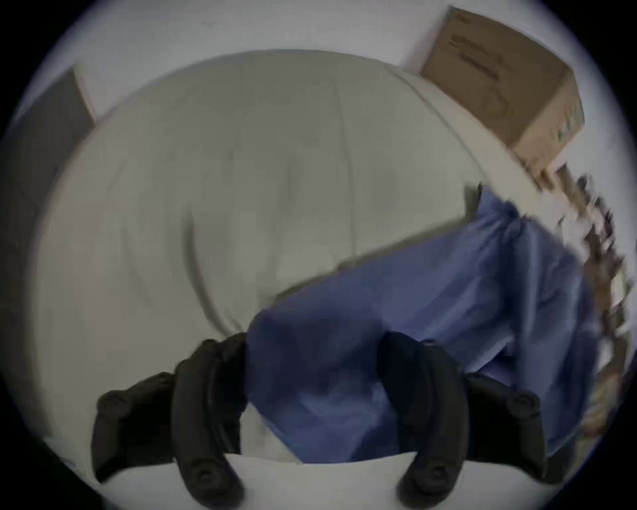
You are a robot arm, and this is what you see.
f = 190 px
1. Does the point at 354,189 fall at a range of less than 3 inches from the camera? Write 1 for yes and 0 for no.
0
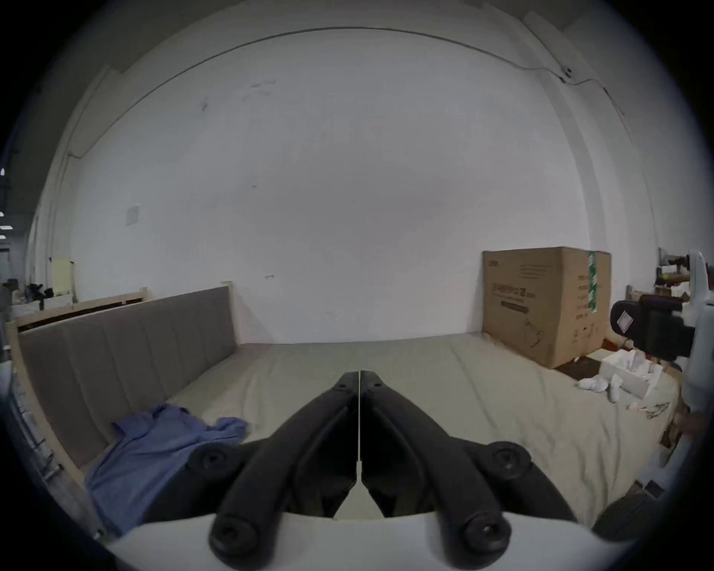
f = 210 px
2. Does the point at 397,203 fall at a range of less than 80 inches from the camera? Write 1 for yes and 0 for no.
1
